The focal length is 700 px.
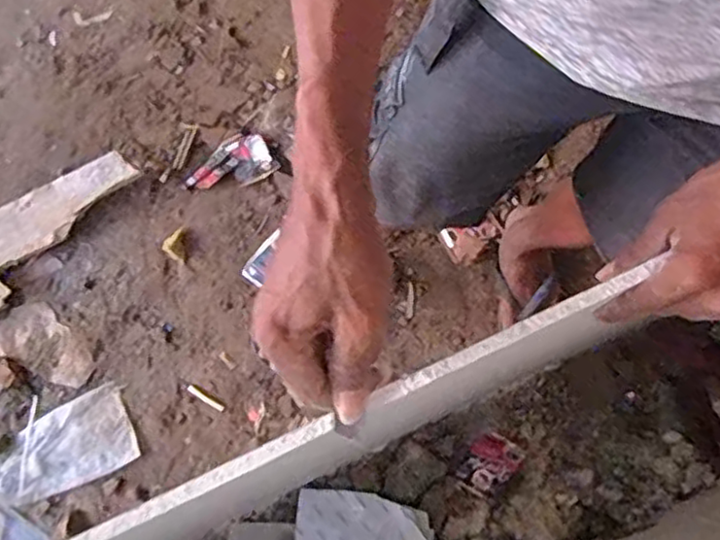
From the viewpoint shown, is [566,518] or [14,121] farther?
[14,121]

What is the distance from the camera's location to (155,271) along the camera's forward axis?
1270mm

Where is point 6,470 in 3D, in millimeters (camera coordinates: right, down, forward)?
(-581, 330, 1162)

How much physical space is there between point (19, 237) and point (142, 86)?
0.36 m

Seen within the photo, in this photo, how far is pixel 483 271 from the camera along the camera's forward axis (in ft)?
4.01

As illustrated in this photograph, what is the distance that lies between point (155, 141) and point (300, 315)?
1.08m

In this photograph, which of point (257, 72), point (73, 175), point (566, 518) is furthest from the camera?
point (257, 72)

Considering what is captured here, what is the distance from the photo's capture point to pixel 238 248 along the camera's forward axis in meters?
1.27

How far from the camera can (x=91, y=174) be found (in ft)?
4.09

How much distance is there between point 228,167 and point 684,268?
1043mm

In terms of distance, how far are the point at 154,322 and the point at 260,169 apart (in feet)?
1.11

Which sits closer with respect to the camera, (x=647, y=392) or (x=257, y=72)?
(x=647, y=392)

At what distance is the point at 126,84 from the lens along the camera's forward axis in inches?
53.42

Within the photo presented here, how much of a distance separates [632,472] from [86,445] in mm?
891

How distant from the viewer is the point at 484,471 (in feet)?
3.72

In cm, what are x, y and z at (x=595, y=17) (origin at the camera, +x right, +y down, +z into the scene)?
(15.2, -16.3, 44.9)

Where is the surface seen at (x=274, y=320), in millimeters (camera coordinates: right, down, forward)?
(-44, 26, 359)

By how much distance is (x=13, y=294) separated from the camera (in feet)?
4.04

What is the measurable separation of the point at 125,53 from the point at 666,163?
105.2 cm

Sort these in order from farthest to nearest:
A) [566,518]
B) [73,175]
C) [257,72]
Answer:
[257,72] → [73,175] → [566,518]

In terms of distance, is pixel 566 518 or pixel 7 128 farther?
pixel 7 128

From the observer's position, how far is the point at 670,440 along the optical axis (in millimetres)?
1122

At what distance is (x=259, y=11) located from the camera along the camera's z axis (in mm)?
1388
